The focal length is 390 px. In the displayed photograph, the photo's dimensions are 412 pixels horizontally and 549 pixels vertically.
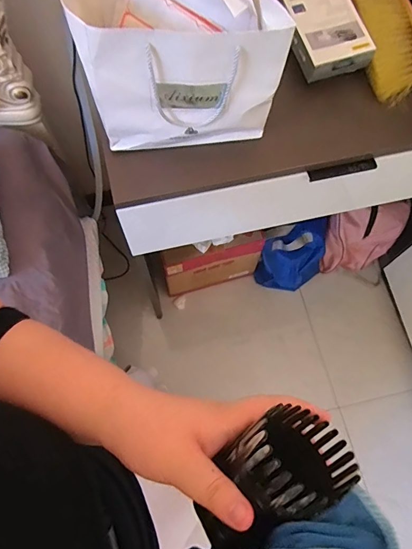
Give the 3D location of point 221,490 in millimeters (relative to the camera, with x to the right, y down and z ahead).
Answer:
(8, 118, 204)

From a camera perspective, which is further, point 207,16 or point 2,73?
point 2,73

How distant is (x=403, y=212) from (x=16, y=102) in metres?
1.090

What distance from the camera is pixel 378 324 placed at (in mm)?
1383

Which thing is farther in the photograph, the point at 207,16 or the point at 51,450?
the point at 207,16

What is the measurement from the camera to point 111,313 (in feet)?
4.716

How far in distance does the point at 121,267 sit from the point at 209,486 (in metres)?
1.239

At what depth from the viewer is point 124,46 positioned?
48.0cm

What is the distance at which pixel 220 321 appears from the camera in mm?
1511

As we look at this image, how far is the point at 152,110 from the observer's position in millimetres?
566

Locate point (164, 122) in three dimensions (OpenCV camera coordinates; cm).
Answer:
(-6.5, -22.5, 58.8)

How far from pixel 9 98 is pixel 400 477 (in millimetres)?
1534

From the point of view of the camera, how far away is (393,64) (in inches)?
26.54

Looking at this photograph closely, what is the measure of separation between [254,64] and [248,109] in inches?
2.90

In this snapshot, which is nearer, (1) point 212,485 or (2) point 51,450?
(1) point 212,485

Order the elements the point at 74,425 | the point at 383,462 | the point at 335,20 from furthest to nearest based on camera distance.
the point at 383,462 → the point at 335,20 → the point at 74,425

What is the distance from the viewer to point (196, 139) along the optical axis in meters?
0.636

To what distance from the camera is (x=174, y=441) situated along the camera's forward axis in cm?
22.1

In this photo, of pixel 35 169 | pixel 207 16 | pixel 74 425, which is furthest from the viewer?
pixel 35 169

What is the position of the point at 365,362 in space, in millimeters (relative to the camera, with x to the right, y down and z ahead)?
(566, 322, 1385)

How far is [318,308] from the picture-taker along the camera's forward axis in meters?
1.479

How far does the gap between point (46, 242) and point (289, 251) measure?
73.2cm

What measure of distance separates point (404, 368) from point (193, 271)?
2.592 feet
